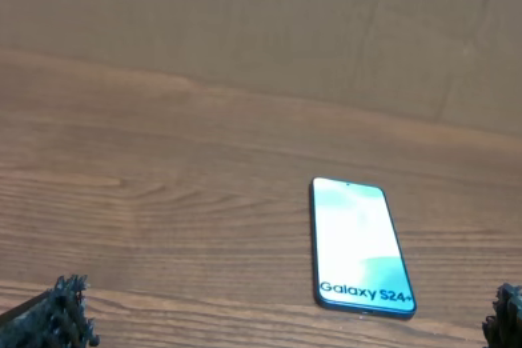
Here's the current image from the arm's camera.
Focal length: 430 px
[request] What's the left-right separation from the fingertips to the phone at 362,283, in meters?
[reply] About 0.051 meters to the right, I think.
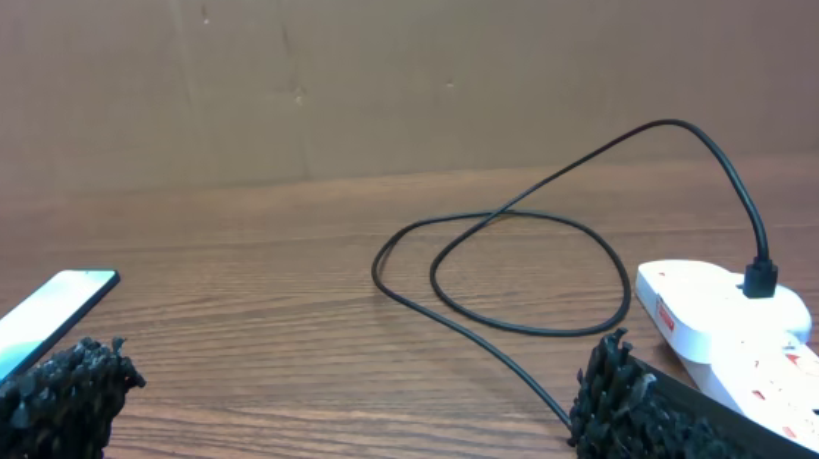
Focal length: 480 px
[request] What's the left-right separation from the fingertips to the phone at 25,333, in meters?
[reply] About 0.288 meters to the left, I think.
